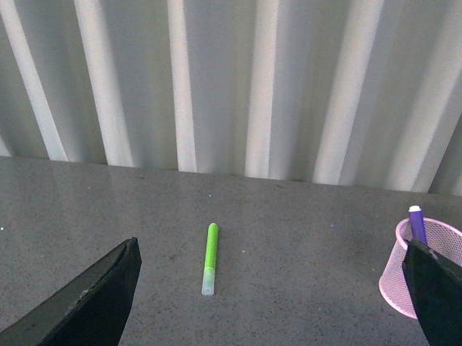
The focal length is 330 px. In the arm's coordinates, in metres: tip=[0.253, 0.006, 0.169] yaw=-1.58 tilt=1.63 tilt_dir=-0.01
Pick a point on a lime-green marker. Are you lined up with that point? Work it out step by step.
Lime-green marker: at (209, 275)
Spot straight below the gripper: below the picture
Offset right in the picture ≈ -0.042 m
Offset up in the picture ≈ 0.259 m
Picture right, in the arm's axes = (cos(yaw), sin(yaw)) = (cos(-1.58), sin(-1.58)) = (-0.009, -1.000)
Picture up, in the arm's axes = (-sin(yaw), cos(yaw)) = (1.000, -0.009)
Move = offset right · picture right + offset up · picture up = -0.042 · (-0.009, -1.000) + 0.259 · (1.000, -0.009) = (0.259, 0.040) m
Target = tip + move = (0.253, 0.006) + (0.259, 0.040) = (0.512, 0.046) m
Length of the move = √(0.259² + 0.040²) = 0.262 m
Lined up (within 0.02 m)? 0.262 ≥ 0.02, so no
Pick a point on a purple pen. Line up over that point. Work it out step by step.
Purple pen: at (414, 211)
Spot straight below the gripper: below the picture
Offset right in the picture ≈ 0.214 m
Offset up in the picture ≈ 0.265 m
Picture right, in the arm's axes = (cos(yaw), sin(yaw)) = (cos(-1.58), sin(-1.58)) = (-0.009, -1.000)
Picture up, in the arm's axes = (-sin(yaw), cos(yaw)) = (1.000, -0.009)
Move = offset right · picture right + offset up · picture up = 0.214 · (-0.009, -1.000) + 0.265 · (1.000, -0.009) = (0.263, -0.216) m
Target = tip + move = (0.253, 0.006) + (0.263, -0.216) = (0.516, -0.210) m
Length of the move = √(0.263² + (-0.216)²) = 0.340 m
Lined up before moving (within 0.02 m)? 0.340 ≥ 0.02, so no
